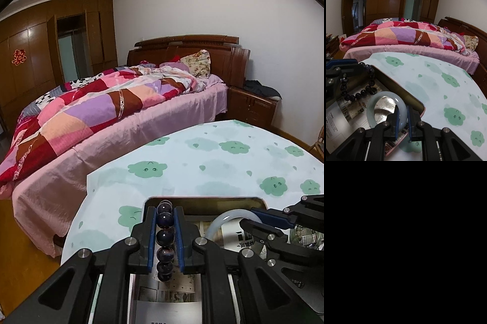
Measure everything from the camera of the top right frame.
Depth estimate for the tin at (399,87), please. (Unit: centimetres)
14.3 cm

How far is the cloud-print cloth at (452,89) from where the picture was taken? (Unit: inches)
8.3 in

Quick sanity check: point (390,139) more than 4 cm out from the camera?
yes

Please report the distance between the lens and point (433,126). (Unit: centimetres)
13.8 cm

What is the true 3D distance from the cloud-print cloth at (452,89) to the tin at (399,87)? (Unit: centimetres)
15.9 cm

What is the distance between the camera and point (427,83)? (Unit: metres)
0.214 m

